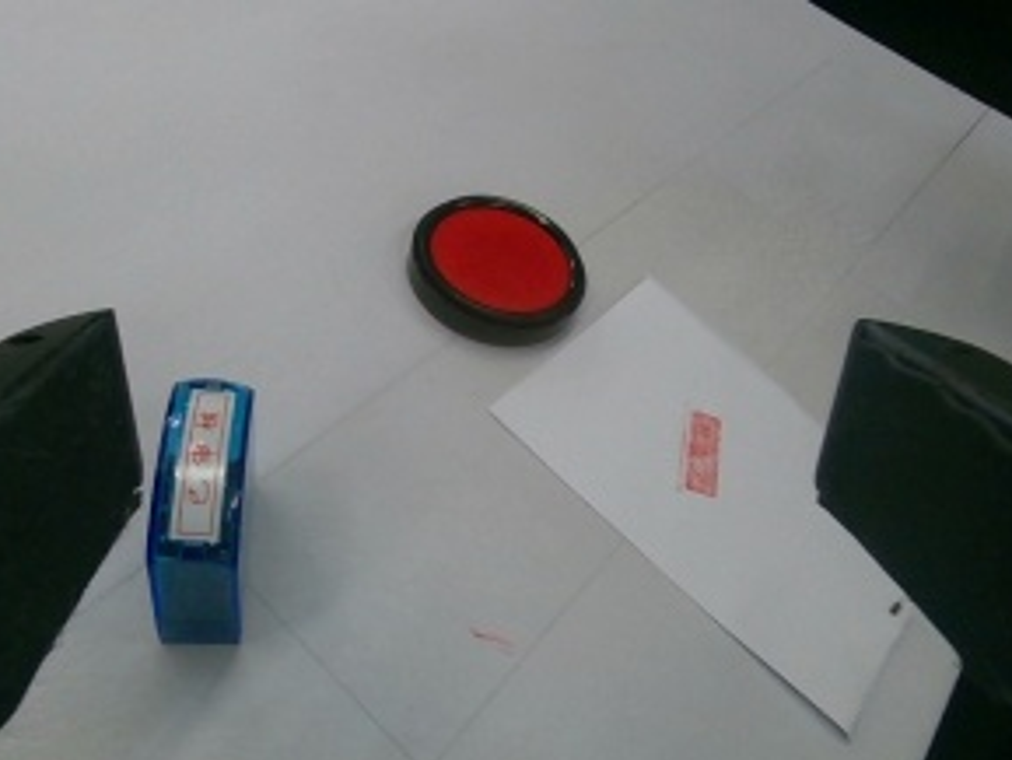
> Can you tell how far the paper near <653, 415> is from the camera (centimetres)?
28.1 cm.
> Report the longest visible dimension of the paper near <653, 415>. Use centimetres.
14.8 cm.
